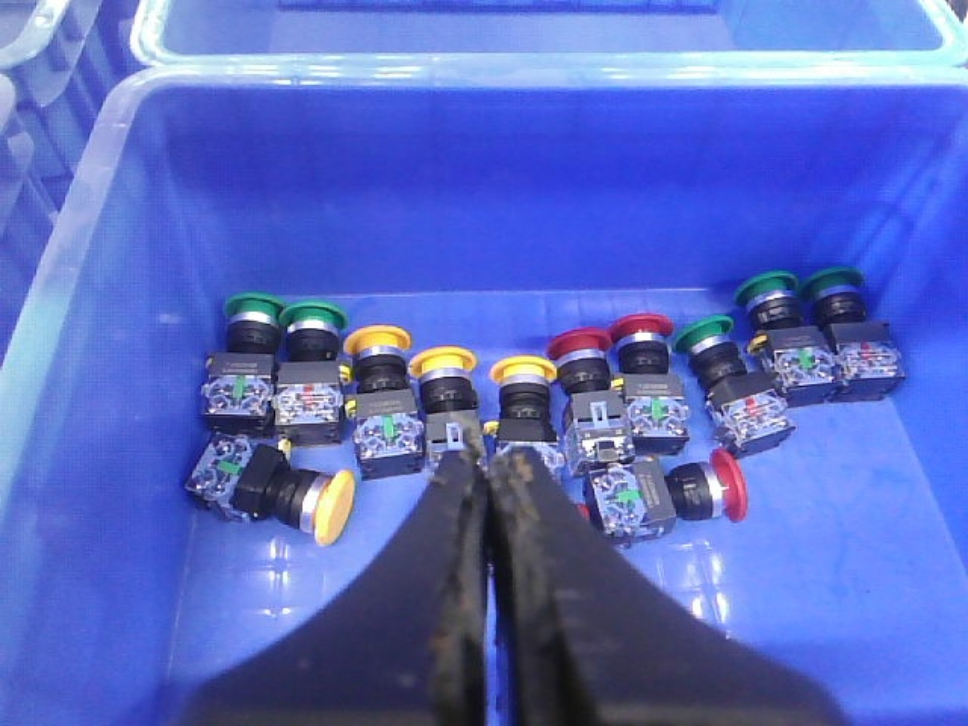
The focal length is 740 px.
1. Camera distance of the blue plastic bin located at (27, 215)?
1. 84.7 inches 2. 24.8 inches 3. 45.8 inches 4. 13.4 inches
4
